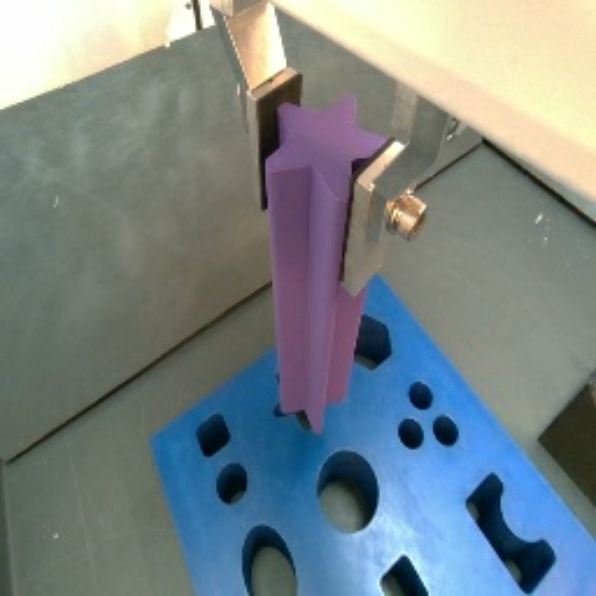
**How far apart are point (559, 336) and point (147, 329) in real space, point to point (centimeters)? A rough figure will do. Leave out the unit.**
41

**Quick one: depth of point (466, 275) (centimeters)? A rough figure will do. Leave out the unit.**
40

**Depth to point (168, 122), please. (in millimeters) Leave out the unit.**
347

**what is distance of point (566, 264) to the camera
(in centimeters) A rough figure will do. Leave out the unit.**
41

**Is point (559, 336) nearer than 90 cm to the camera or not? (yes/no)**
yes

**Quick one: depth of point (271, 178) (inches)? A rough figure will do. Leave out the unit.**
5

